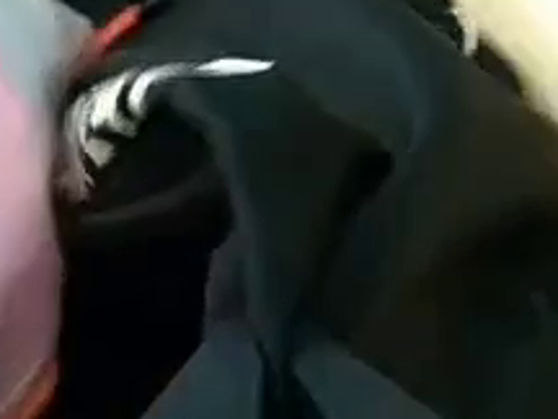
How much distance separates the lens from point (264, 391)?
0.283ft

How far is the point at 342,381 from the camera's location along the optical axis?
0.085m

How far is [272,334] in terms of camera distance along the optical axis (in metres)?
0.095

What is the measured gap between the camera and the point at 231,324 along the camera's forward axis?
101mm

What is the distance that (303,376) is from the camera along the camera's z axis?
8.8cm

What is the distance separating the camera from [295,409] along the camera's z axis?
3.47 inches
